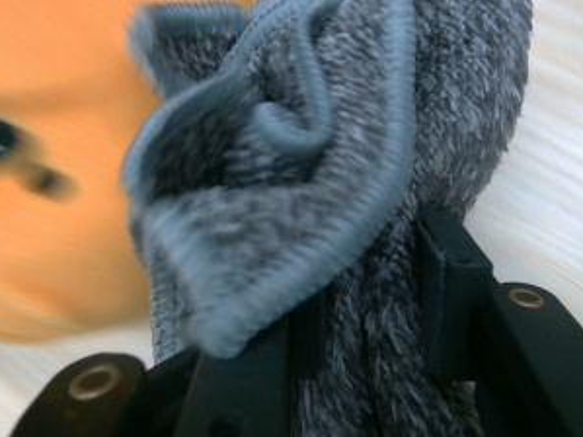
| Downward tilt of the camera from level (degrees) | 76 |
